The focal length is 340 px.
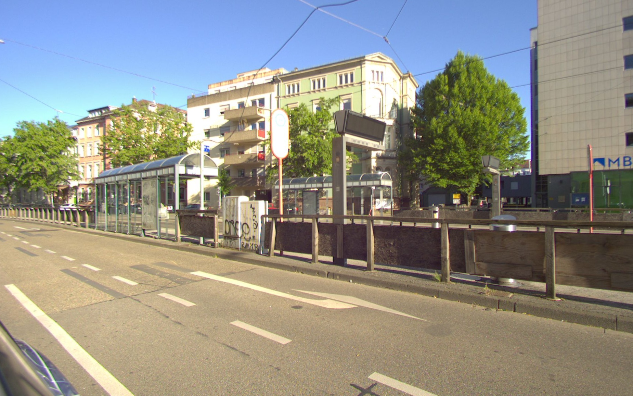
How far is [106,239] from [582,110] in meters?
38.8

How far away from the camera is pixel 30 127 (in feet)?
176

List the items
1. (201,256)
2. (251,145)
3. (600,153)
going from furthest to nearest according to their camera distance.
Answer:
(251,145) > (600,153) > (201,256)

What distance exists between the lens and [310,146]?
102ft

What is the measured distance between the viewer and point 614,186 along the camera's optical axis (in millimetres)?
26840

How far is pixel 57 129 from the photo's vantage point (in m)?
57.4

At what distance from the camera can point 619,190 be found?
30.6 meters

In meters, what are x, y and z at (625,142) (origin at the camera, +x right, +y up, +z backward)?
(26.80, 4.65, -29.61)

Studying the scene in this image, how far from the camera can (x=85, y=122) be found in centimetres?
5899

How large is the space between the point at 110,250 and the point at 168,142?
117ft

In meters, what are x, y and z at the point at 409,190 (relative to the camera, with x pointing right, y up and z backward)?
(10.87, 0.83, -40.07)

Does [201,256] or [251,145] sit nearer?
[201,256]

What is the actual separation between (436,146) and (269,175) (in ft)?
51.3

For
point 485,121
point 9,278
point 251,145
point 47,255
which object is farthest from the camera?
point 251,145

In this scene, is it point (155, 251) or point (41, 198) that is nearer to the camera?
point (155, 251)

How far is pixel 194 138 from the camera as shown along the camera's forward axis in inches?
1852

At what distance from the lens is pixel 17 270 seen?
7.71 metres

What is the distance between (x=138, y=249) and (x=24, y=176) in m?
65.6

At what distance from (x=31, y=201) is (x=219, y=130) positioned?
51.9 meters

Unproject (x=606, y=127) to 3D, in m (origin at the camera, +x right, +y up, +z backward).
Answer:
(25.87, 6.11, -30.43)

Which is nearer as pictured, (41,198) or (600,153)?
(600,153)

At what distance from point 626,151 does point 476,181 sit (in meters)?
12.1

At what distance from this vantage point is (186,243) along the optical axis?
11302mm
